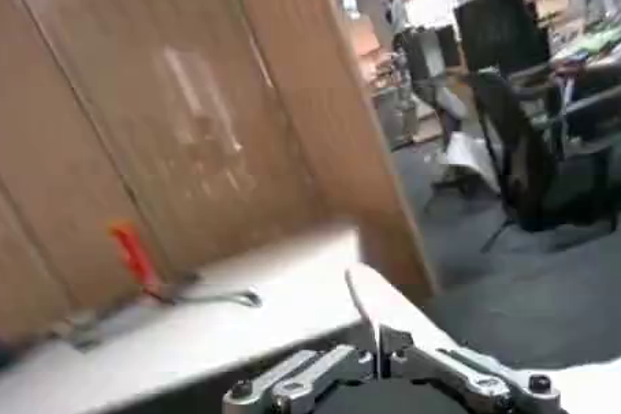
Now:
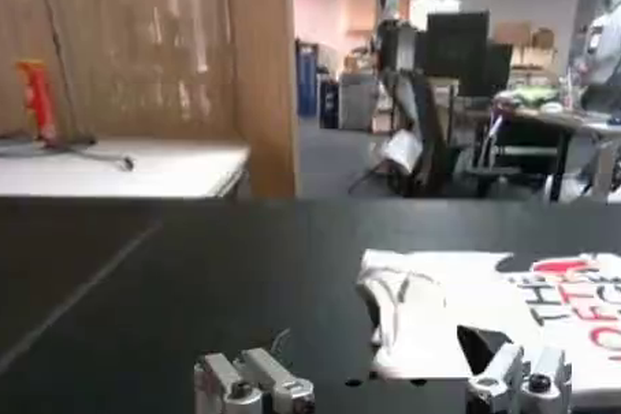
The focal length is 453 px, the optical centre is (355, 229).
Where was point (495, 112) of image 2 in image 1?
[562, 77]
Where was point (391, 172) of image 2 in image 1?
[459, 177]
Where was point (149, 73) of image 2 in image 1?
[223, 187]
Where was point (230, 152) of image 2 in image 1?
[341, 240]
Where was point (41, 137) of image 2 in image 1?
[146, 291]
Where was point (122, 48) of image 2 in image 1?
[190, 174]
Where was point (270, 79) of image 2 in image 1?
[350, 148]
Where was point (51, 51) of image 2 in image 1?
[126, 200]
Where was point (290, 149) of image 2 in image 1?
[399, 211]
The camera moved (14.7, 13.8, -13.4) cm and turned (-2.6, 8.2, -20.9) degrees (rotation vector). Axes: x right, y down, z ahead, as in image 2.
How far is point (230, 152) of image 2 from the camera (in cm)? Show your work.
Same point in image 1: (341, 240)
Lens distortion: small
With the camera's turn undone = (341, 240) rotated by (2.6, -8.2, 20.9) degrees = (277, 202)
Parallax in y = 202 - 152 = 50 px
Pixels from centre = 202 - 229 = -27 px
Depth = (focal length * move down - pixels from centre * move ahead) / parallax = (453 * 13.8 - (-27) * (-13.4)) / 50 = (6251.4 - 361.8) / 50 = 5889.6 / 50 = 117.8 cm
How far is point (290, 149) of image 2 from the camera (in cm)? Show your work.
Same point in image 1: (399, 211)
Lens distortion: small
With the camera's turn undone = (399, 211) rotated by (2.6, -8.2, 20.9) degrees = (343, 196)
Parallax in x = 343 - 290 = 53 px
Pixels from centre = 343 - 355 = -12 px
Depth = (focal length * move right - pixels from centre * move ahead) / parallax = (453 * 14.7 - (-12) * (-13.4)) / 53 = (6659.1 - 160.8) / 53 = 6498.3 / 53 = 122.6 cm
